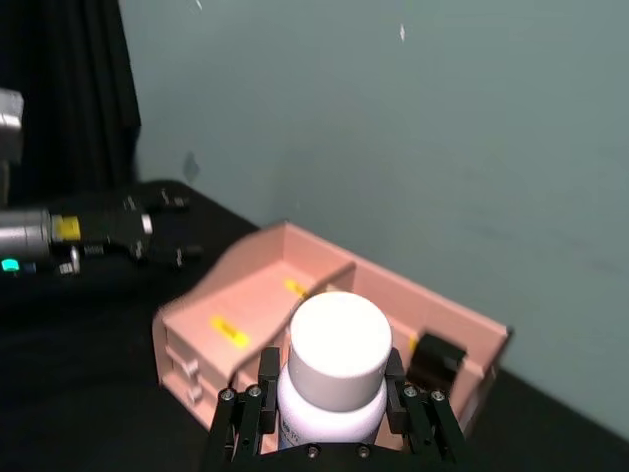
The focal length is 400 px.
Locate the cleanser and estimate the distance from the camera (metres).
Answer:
[334, 363], 0.120 metres

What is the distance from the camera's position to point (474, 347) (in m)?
0.36

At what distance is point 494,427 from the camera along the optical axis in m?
0.41

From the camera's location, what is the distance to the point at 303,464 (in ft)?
0.33

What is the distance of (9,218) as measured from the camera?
376 millimetres

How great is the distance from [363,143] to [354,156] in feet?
0.08

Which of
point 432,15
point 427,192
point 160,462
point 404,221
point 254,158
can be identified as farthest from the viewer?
point 254,158

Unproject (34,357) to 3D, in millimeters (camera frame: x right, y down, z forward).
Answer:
(-308, 134, 426)

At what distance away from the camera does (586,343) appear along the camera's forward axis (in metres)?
0.44

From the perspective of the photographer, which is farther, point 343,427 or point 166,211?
point 166,211

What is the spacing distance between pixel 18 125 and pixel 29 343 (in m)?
0.27

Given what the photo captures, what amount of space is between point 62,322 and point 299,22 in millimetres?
520

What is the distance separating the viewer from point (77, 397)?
389mm

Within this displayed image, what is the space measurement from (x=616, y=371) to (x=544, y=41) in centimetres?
35.8

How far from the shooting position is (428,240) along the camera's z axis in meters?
0.54

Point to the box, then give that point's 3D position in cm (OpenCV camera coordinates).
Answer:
[244, 298], at (-7.7, 6.9, 43.1)

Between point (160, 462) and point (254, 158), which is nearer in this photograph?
point (160, 462)

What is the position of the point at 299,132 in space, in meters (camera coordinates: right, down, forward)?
(-0.024, -0.168, 0.639)

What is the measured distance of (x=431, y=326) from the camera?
39.0 cm
